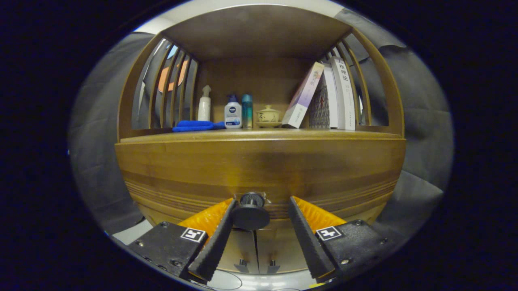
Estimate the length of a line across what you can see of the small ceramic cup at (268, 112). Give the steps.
Physical size ≈ 7.1 cm
Opposite edges: (256, 113), (279, 112)
Apparent size = √((279 - 256)² + (113 - 112)²) = 23 px
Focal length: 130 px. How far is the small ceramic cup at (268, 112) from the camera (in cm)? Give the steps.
Depth = focal length · physical size / apparent size = 130 · 7.1 / 23 = 40.1 cm
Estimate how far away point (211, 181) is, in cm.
13.6
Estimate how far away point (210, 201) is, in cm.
14.0
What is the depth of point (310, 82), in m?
0.272
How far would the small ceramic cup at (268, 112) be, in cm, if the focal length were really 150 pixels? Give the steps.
Depth = focal length · physical size / apparent size = 150 · 7.1 / 23 = 46.3 cm
